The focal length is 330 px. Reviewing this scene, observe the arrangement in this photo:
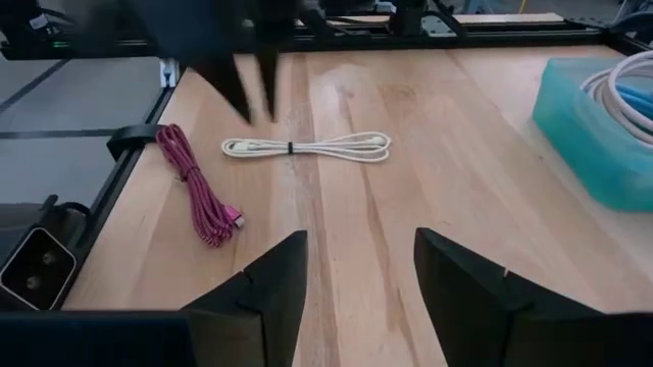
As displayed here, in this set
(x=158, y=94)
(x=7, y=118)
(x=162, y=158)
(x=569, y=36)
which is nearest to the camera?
(x=162, y=158)

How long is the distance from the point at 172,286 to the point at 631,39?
77.5cm

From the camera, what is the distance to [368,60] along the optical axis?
20.96 inches

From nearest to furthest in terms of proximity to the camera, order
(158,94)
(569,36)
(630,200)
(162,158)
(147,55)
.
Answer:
(630,200) < (162,158) < (158,94) < (147,55) < (569,36)

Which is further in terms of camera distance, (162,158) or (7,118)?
(7,118)

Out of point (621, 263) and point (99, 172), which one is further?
point (99, 172)

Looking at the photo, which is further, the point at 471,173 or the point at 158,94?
the point at 158,94

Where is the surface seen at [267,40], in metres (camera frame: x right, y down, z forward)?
(-0.038, -0.091, 0.207)

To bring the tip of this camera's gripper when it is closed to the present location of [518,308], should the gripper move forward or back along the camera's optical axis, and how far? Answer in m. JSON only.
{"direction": "back", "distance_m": 0.051}

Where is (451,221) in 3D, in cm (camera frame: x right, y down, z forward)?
(10.6, 3.1, 28.4)

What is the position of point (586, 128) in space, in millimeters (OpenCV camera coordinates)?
(248, -54, 315)

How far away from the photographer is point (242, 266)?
0.819ft

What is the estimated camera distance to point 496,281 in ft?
0.224

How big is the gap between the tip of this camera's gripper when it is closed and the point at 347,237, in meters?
0.163

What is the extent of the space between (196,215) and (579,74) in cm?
41.5

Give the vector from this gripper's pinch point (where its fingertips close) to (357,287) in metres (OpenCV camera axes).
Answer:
(0.011, 0.055, 0.128)

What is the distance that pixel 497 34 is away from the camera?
57.8 centimetres

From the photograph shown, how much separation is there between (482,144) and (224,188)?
0.279 metres

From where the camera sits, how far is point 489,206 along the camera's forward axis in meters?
0.298

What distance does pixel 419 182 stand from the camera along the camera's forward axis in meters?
0.320

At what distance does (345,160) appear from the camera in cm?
34.4

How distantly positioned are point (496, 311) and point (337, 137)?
1.062 ft

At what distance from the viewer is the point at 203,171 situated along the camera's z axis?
0.329 meters

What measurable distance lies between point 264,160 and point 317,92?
15.8 cm

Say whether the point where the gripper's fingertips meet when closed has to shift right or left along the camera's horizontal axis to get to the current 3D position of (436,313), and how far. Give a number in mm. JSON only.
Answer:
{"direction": "right", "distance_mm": 19}

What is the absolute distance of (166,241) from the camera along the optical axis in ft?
0.873

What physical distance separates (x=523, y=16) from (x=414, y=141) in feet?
1.707
